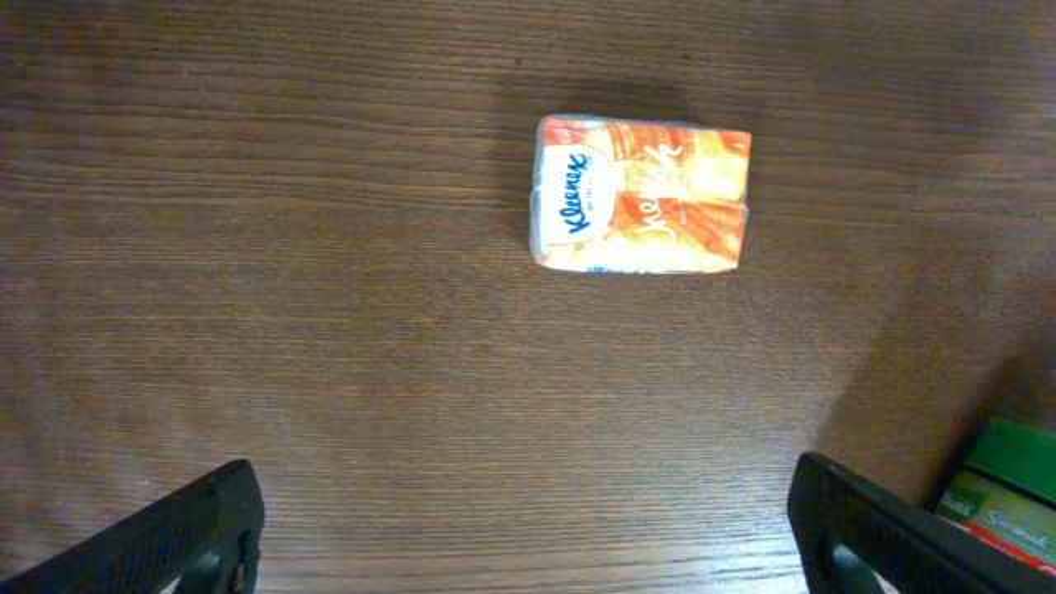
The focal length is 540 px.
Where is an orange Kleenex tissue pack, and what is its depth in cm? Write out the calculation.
Location: (639, 212)
Endpoints: (535, 191), (745, 201)
Size in pixels = sqrt((745 - 535)**2 + (201 - 191)**2) = 210 px
Real size ~ 7.6 cm
Distance from the camera = focal length * real size / size in pixels = 540 * 7.6 / 210 = 19.5 cm
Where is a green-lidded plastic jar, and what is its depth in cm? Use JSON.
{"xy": [999, 497], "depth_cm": 21.6}
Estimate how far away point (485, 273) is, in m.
0.213
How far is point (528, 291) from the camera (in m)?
0.215
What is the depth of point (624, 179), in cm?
18.8
